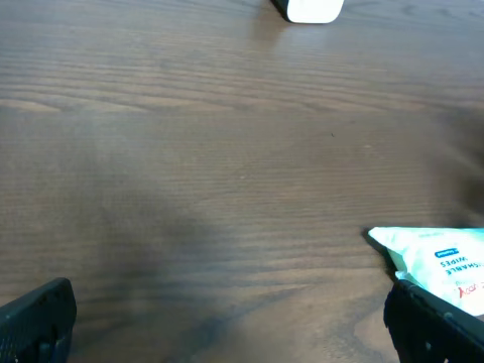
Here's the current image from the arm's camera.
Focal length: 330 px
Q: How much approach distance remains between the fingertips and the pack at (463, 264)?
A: 10.6 cm.
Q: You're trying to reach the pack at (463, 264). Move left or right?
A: Right.
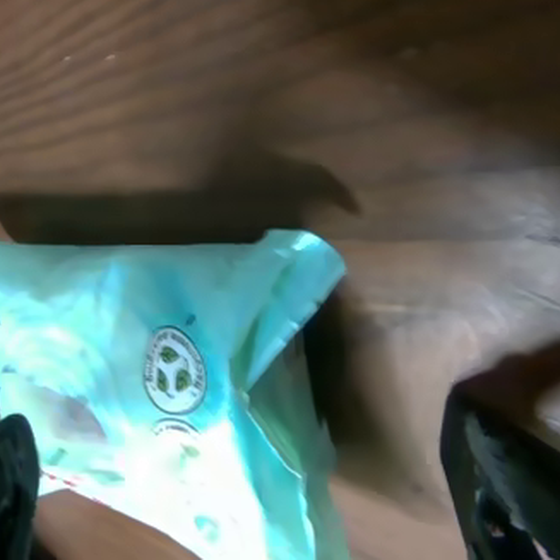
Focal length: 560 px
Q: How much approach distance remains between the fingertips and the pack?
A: 0.9 cm.
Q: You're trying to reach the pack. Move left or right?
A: Left.
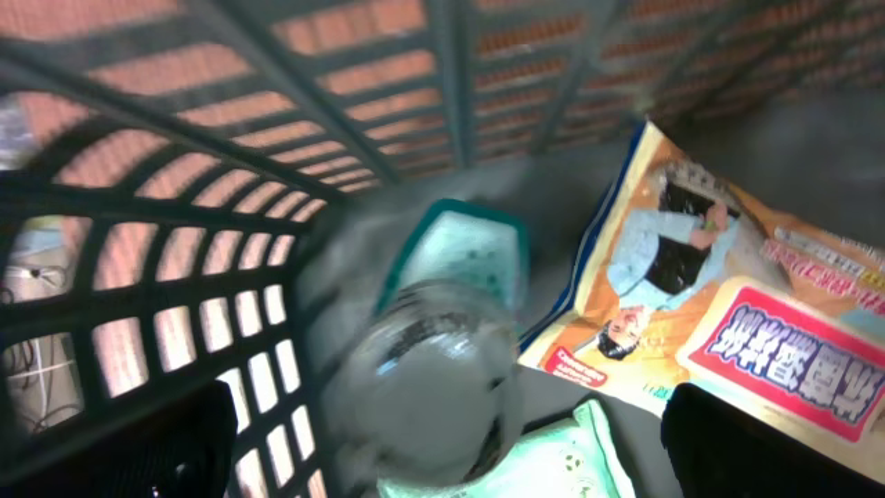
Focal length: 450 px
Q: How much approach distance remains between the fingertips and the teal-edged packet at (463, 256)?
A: 2.8 cm.
